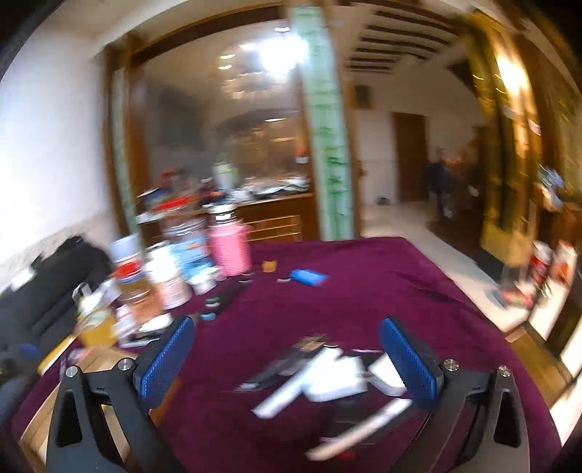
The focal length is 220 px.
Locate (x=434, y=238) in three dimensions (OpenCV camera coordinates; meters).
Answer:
(1.868, -0.154, 2.399)

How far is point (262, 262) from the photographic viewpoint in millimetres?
614

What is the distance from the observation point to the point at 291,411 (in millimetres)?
213

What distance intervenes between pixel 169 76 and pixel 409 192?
4.72 meters

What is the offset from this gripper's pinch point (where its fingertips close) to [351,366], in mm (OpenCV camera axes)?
(73, 97, 95)

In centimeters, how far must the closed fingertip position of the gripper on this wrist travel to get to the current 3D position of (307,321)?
25.7

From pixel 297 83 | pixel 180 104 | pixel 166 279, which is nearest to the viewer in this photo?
pixel 166 279

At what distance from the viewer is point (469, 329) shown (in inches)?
10.07

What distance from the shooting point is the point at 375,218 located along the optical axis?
11.111 feet

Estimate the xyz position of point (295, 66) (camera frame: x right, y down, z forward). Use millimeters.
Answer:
(49, -1096, 998)

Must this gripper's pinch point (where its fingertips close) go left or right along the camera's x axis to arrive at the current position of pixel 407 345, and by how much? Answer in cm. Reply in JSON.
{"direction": "right", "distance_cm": 4.8}

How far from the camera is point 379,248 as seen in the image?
601mm

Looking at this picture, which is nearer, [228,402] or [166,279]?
[228,402]

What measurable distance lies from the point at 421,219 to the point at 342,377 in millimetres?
3616

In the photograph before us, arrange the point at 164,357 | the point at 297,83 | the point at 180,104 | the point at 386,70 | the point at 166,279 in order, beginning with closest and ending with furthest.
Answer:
1. the point at 164,357
2. the point at 166,279
3. the point at 297,83
4. the point at 180,104
5. the point at 386,70

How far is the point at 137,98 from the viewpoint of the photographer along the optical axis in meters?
1.16

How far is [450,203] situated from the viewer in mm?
2597

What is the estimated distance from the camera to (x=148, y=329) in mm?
356

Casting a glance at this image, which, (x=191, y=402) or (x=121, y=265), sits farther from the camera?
(x=121, y=265)

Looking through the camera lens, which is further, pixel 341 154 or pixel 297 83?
pixel 341 154

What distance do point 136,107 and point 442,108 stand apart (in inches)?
213.18

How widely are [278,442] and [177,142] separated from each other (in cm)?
166.5

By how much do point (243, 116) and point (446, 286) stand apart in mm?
1382

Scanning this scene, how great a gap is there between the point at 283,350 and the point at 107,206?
1.96 m

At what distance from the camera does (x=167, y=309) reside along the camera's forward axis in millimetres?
434

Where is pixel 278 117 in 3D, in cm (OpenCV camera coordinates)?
(-5.2, -82.1, 120.2)

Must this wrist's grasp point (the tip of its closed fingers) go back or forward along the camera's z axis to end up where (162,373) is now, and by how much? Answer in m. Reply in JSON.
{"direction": "back", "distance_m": 0.059}
